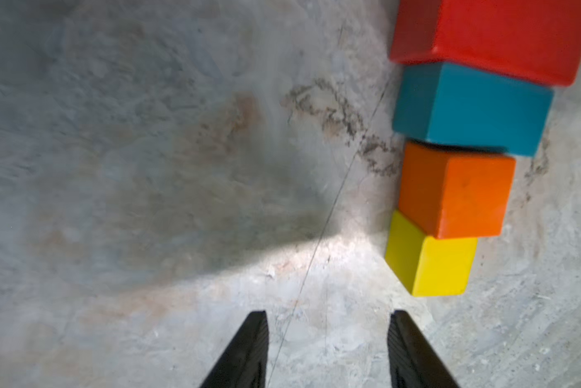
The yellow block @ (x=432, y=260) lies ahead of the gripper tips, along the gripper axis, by 19 millimetres.
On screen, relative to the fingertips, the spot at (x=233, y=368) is lower.
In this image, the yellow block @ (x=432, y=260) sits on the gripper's right.
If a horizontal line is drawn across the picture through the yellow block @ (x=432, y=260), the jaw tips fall below it.
